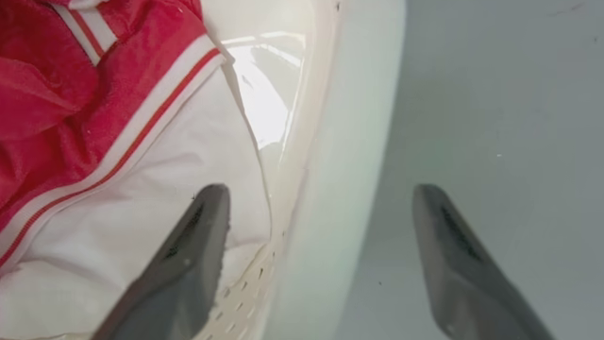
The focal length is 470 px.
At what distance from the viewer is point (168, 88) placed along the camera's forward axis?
24.3 centimetres

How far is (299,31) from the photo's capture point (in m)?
0.24

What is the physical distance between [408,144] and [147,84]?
5.41 inches

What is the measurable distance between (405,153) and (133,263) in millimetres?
144

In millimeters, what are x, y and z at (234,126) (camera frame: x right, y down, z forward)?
(-36, -23, 246)

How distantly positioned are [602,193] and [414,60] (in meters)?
0.11

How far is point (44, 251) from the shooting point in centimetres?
22.2

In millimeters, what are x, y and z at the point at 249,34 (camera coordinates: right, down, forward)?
(-28, -72, 249)

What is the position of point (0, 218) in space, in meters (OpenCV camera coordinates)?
(-0.143, 0.023, 0.221)

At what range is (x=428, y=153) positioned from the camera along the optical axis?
23.6 centimetres

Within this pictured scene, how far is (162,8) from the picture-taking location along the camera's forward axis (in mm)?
240

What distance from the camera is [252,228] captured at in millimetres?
235

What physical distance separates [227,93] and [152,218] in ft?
0.25

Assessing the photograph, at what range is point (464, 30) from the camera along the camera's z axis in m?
0.22

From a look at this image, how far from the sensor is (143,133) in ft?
0.80

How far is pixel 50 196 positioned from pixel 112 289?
58 mm

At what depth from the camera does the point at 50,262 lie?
0.726ft

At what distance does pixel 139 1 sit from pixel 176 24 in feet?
0.07
